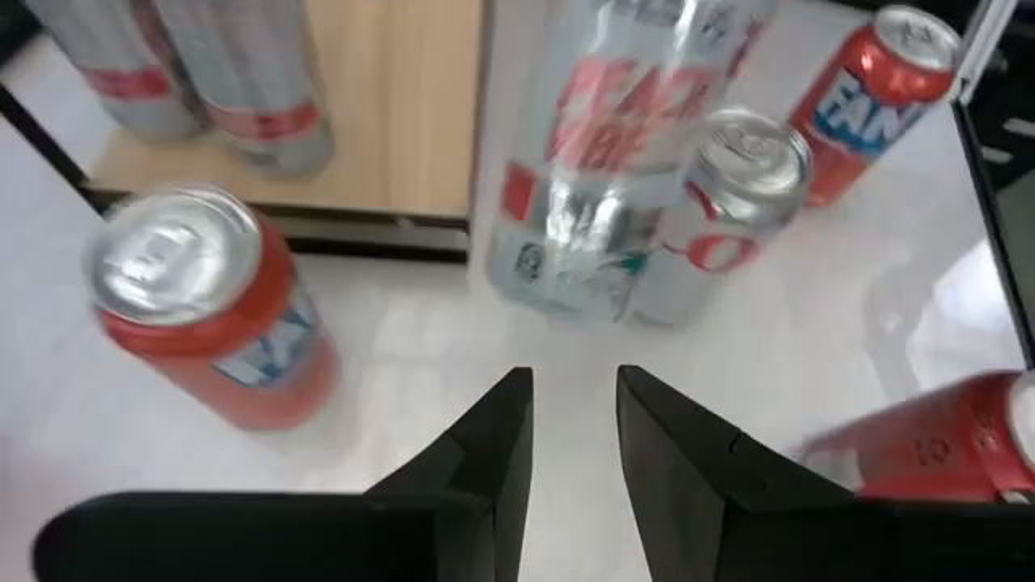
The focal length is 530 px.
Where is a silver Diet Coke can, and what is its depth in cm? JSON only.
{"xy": [749, 177], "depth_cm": 22.6}
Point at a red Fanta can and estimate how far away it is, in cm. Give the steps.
Position in the image: (885, 78)
Opposite edges: (828, 63), (899, 136)
Size in pixels = sqrt((899 - 828)**2 + (136 - 63)**2) = 102 px
Actual size ~ 6.2 cm
Distance from the camera = focal length * actual size / size in pixels = 530 * 6.2 / 102 = 32.2 cm
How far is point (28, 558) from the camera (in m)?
0.225
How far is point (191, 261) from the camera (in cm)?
16.6
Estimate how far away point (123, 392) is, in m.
0.263
